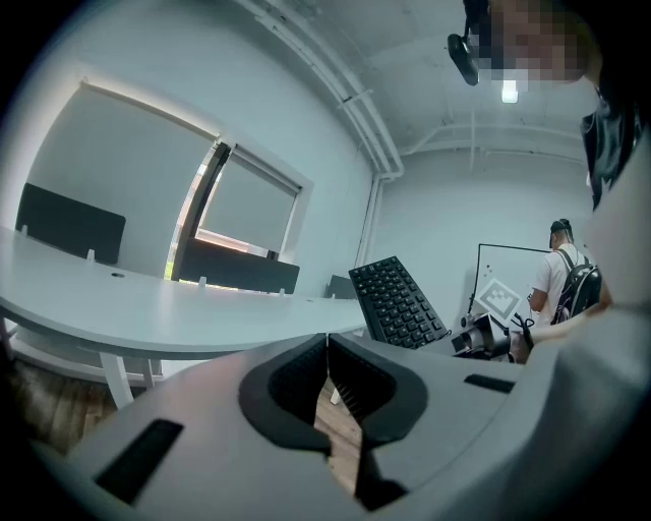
> How far into the scene is the keyboard, counting from the camera? Roughly is fine.
11 inches
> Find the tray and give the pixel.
I don't see any tray in this image.
> Say the depth of the spot at x=251, y=158. Roughly is fine.
28 inches
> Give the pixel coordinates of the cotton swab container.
The camera can't see the cotton swab container from here.
